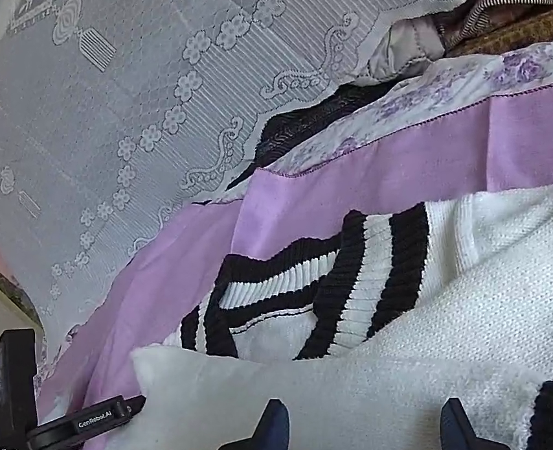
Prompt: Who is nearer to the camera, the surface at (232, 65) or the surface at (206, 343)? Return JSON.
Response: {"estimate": "surface at (206, 343)"}

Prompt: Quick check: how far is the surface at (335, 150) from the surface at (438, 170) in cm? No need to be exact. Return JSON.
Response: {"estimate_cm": 14}

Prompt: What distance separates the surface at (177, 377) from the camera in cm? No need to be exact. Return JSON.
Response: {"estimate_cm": 27}

